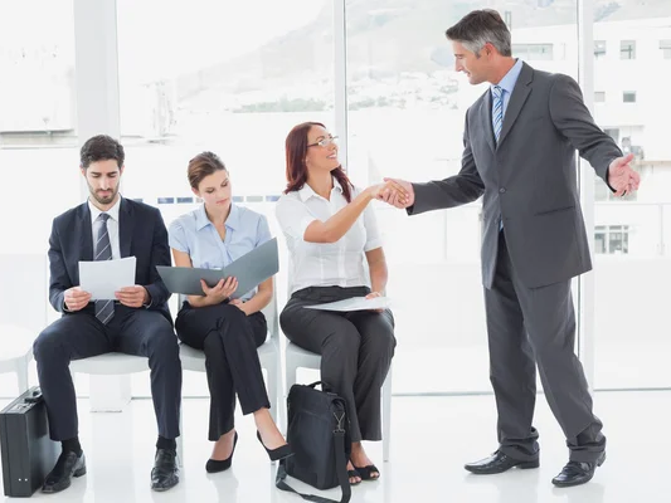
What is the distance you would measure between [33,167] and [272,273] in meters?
1.71

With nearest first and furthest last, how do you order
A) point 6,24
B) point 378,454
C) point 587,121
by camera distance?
point 587,121 → point 378,454 → point 6,24

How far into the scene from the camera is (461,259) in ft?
15.4

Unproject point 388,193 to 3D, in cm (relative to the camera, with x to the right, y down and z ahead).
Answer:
(19, -21, 339)

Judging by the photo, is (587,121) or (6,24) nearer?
(587,121)

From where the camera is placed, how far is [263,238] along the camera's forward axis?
3.74m

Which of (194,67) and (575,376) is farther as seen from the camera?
(194,67)

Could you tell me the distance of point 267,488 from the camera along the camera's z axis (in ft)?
11.0

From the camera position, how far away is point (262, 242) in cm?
374

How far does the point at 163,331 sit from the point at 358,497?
92 cm

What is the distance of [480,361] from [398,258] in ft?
2.24

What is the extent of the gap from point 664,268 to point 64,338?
2.97 metres

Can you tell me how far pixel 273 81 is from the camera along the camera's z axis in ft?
15.0

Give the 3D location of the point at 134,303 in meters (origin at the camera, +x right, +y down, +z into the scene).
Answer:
(-0.75, 0.19, 3.49)

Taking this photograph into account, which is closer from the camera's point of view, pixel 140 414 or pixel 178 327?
pixel 178 327

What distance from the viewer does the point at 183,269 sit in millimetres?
3298

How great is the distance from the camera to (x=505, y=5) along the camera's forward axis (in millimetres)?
4543

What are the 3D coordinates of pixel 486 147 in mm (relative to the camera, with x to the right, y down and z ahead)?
(533, -366, 3321)

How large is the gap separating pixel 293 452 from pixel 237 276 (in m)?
0.66

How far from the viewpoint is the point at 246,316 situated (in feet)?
11.6

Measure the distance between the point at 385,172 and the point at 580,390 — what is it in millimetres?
1715

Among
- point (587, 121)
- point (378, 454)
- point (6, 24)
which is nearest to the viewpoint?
point (587, 121)

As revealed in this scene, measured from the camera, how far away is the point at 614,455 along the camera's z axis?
363 cm
